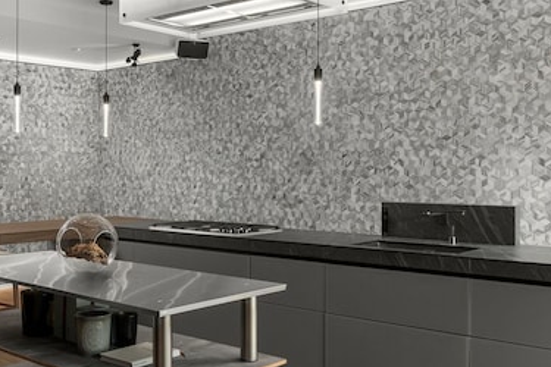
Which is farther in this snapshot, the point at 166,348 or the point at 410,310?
the point at 410,310

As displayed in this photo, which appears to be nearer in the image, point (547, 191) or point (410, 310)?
point (410, 310)

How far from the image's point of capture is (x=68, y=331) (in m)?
3.09

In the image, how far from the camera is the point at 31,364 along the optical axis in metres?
3.77

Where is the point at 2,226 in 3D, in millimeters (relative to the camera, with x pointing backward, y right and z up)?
(-5216, -2219, -355)

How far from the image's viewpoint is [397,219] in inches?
190

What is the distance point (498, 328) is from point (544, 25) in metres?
2.39

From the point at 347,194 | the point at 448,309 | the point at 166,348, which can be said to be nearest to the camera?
the point at 166,348

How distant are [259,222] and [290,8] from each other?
98.1 inches

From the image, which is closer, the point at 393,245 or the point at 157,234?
the point at 393,245

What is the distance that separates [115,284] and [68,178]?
5.28m

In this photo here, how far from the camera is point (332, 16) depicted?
5.83 m

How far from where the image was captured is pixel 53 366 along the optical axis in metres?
2.75

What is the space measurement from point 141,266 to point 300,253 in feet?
3.76

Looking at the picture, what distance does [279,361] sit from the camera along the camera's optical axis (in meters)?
2.93

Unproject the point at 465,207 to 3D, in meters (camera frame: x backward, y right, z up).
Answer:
(-4.51, 1.23, -0.16)

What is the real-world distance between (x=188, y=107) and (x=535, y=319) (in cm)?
442

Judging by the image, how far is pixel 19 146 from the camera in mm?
7318

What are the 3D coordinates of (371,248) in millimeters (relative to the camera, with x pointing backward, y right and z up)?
(-3911, 543, -376)

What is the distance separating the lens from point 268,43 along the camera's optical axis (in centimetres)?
628

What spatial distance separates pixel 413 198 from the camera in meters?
5.39

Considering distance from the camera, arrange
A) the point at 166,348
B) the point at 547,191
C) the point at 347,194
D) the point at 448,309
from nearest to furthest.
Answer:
the point at 166,348 < the point at 448,309 < the point at 547,191 < the point at 347,194

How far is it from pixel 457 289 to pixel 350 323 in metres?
0.68
